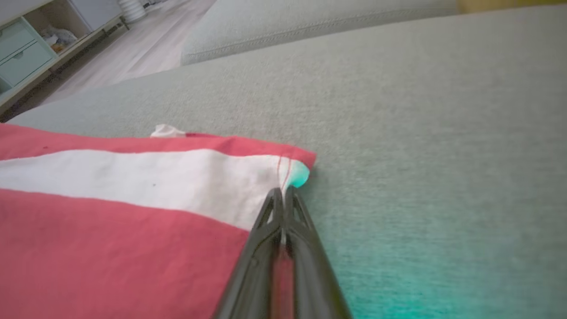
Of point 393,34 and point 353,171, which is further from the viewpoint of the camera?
point 393,34

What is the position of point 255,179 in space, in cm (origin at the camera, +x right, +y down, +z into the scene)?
(-1.4, 1.0, 11.3)

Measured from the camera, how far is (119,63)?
5.722 ft

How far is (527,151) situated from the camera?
105mm

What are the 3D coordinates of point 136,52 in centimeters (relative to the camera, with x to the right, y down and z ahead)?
(-118.3, -86.1, 183.1)

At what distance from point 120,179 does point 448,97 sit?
20.6 cm

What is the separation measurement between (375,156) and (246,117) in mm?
95

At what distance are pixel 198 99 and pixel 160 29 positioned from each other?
98.01 inches

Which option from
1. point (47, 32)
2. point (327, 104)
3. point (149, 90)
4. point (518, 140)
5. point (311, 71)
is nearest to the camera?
point (518, 140)

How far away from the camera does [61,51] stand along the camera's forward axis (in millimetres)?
1847

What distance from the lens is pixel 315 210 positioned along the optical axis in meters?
0.11

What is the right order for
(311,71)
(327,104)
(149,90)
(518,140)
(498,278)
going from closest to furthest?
(498,278)
(518,140)
(327,104)
(311,71)
(149,90)

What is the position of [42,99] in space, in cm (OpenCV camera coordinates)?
(-187.4, -47.0, 168.3)

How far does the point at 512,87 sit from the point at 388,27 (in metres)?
0.14

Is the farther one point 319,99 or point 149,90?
point 149,90

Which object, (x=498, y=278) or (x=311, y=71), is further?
(x=311, y=71)

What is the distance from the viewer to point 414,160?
0.11 metres

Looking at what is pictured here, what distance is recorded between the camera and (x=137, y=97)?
0.835 feet

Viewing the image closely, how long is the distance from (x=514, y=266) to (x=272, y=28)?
454mm

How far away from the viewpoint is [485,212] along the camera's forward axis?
9.1 centimetres

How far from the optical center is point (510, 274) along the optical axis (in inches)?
2.98

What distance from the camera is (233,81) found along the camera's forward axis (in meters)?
0.22

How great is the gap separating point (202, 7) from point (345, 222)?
2.82 metres
